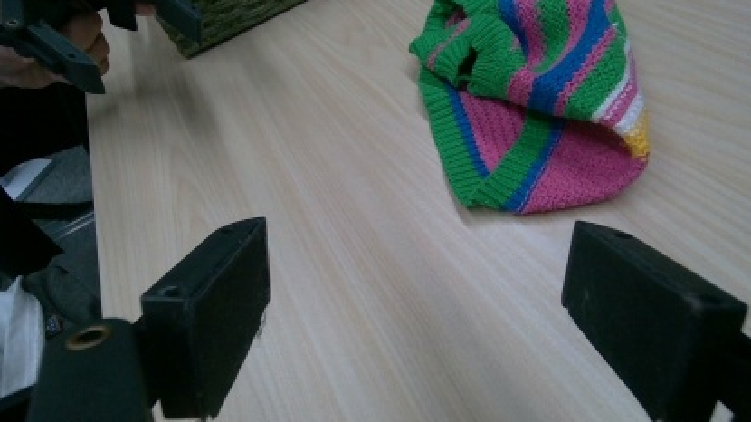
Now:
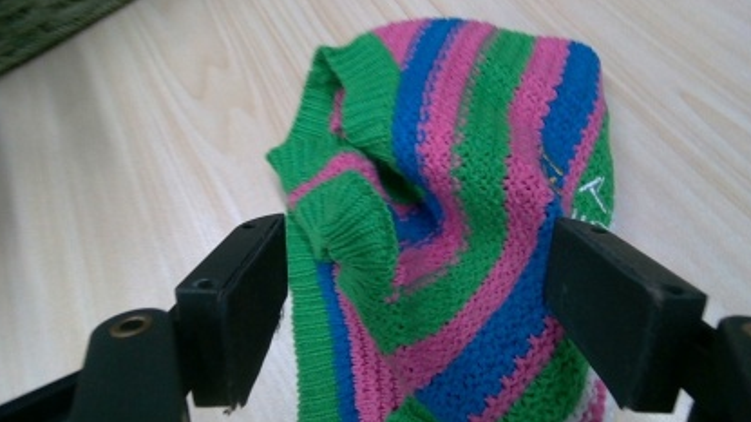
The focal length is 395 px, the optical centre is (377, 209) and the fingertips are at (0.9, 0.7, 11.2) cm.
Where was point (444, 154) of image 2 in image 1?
out of view
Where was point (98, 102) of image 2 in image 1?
[273, 57]
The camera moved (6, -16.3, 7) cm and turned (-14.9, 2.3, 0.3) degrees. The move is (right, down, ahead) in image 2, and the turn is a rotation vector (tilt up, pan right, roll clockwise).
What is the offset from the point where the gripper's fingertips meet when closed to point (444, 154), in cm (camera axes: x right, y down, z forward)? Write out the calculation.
Same point in image 1: out of view, so can't triangulate
Estimated depth ~ 12.3 cm
Right of the camera = (x - centre x) * depth / focal length = (444 - 377) * 12.3 / 395 = 2.1 cm
Down from the camera = (y - centre y) * depth / focal length = (154 - 209) * 12.3 / 395 = -1.7 cm
Offset = (right, down, depth) - fingertips = (2.1, -1.7, 12.3) - (0.9, 0.7, 11.2) = (1.2, -2.4, 1.1) cm
Is that point where the fingertips would close? no
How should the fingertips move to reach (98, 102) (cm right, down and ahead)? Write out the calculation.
Same point in image 1: (273, 57)
Lens distortion: small
Corrected for the turn = (273, 57) rotated by (14.9, -2.3, -0.3) degrees = (237, -80)
Disparity in y = -80 - 102 = -182 px
Pixels from centre = -80 - 209 = -289 px
Depth = (focal length * move down - pixels from centre * move ahead) / disparity = (395 * (-16.3) - (-289) * 7) / (-182) = (-6438.5 - (-2023)) / (-182) = -4415.5 / (-182) = 24.3 cm
Right of the camera ~ -17.4 cm
Down from the camera ~ -6.7 cm
Offset = (right, down, depth) - fingertips = (-17.4, -6.7, 24.3) - (0.9, 0.7, 11.2) = (-18.3, -7.4, 13.1) cm
Is that point where the fingertips would close? no
